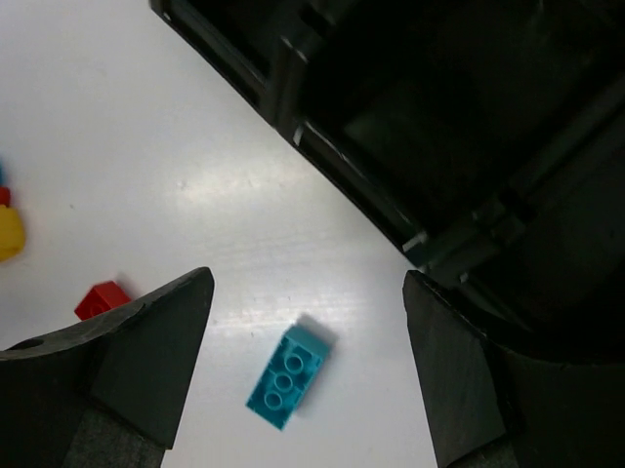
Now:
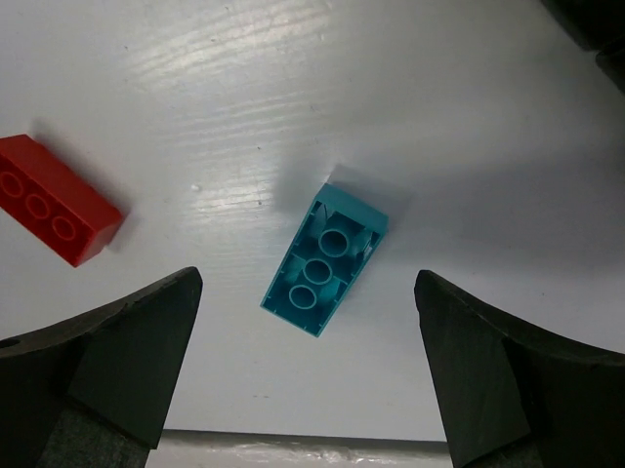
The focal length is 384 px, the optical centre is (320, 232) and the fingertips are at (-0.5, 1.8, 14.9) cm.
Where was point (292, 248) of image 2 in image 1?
[268, 365]
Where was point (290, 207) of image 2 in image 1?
[269, 339]
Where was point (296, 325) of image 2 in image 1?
[267, 420]
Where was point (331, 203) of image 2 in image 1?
[294, 338]
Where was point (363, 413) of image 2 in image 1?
out of view
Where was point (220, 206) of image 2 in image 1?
[226, 335]
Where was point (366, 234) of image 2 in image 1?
[314, 359]
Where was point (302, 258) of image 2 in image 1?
[274, 373]
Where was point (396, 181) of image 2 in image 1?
[334, 327]
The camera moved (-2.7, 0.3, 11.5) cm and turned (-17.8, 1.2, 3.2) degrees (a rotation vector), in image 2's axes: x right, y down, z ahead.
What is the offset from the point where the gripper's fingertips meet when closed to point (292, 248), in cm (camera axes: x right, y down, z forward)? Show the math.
Match in image 1: (268, 365)
Lens distortion: small
Corrected for the turn = (268, 365) rotated by (17.8, -1.2, -3.2) degrees = (267, 244)
Shift in x = 267 - 292 = -25 px
Pixels from centre = 267 - 320 = -53 px
Depth = (focal length * move right - pixels from centre * move ahead) / shift = (384 * (-2.7) - (-53) * 11.5) / (-25) = (-1036.8 - (-609.5)) / (-25) = -427.3 / (-25) = 17.1 cm
Right of the camera = (x - centre x) * depth / focal length = (292 - 320) * 17.1 / 384 = -1.2 cm
Down from the camera = (y - centre y) * depth / focal length = (248 - 232) * 17.1 / 384 = 0.7 cm
From the fingertips = (right, down, depth) - fingertips = (-1.2, 0.7, 17.1) - (-0.5, 1.8, 14.9) = (-0.7, -1.1, 2.2) cm
Between the fingers? no
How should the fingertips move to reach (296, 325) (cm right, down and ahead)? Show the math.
Match in image 1: (267, 420)
Lens distortion: small, but there's too little parallax to triangulate reliably
Depth: about 18.1 cm
Right of the camera = (x - centre x) * depth / focal length = (296 - 320) * 18.1 / 384 = -1.1 cm
Down from the camera = (y - centre y) * depth / focal length = (325 - 232) * 18.1 / 384 = 4.4 cm
From the fingertips = (right, down, depth) - fingertips = (-1.1, 4.4, 18.1) - (-0.5, 1.8, 14.9) = (-0.6, 2.6, 3.2) cm
Between the fingers? no
